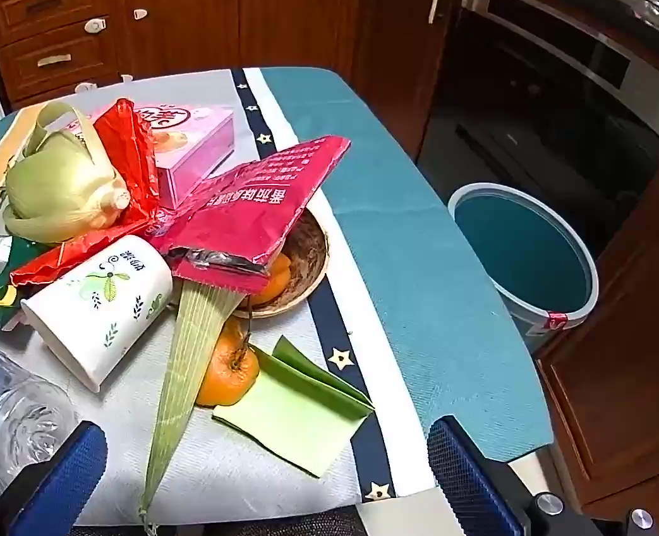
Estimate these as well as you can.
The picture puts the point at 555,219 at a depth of 0.509 meters.
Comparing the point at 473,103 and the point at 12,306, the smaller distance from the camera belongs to the point at 12,306.
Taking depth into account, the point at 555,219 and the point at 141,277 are 0.548 meters apart.
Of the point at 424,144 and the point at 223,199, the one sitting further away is the point at 424,144.
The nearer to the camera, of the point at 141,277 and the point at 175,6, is the point at 141,277.
